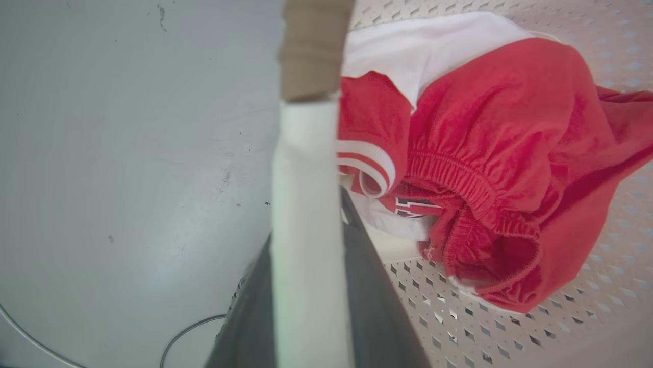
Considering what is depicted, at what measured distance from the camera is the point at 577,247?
0.20 meters

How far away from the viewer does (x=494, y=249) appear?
0.22 meters

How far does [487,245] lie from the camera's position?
22.0 cm

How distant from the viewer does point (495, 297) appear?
0.21 m

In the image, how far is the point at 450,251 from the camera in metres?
0.22

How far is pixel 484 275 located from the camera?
22.2 cm

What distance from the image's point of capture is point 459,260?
225mm

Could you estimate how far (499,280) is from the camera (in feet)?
0.70

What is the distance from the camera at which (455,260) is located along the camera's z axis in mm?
224
